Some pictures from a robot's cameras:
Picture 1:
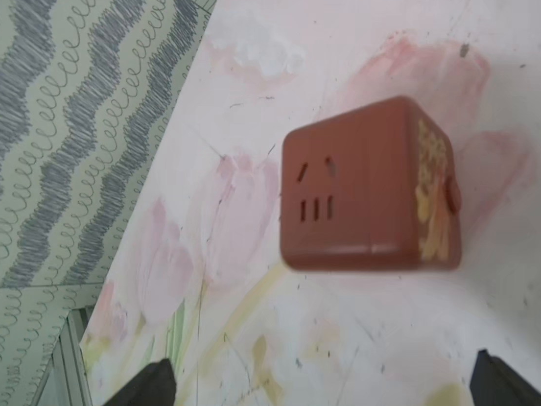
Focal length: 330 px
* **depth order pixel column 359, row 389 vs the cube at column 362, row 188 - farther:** Pixel column 359, row 389
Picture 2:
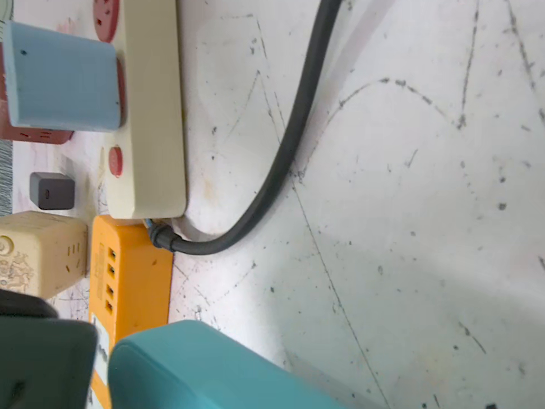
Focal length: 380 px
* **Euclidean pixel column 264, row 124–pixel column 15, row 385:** 12cm
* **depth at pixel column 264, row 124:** 18cm
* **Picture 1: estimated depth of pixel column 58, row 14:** 31cm
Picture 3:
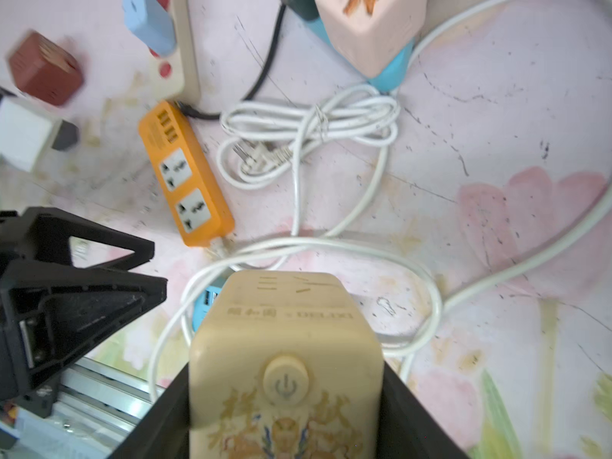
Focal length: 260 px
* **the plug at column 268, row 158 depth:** 25cm
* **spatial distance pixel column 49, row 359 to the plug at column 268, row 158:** 21cm
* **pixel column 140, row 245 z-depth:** 21cm
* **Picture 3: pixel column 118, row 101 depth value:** 32cm
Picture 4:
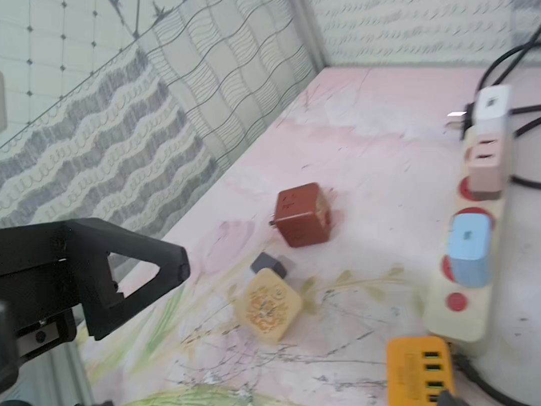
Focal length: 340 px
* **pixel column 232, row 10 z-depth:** 66cm
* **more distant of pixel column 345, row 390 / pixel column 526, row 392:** Pixel column 345, row 390
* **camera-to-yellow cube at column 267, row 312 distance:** 33cm
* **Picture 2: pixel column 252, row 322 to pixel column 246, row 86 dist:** 11cm
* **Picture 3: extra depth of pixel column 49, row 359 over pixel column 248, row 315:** 5cm
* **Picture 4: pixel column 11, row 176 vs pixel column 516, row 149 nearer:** Pixel column 516, row 149
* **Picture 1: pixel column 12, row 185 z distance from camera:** 37cm
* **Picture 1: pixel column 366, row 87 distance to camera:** 18cm
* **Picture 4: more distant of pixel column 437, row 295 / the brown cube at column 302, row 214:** The brown cube at column 302, row 214
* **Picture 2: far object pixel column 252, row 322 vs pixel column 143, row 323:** Pixel column 143, row 323
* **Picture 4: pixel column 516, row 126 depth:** 42cm
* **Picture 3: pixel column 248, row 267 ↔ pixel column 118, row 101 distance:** 29cm
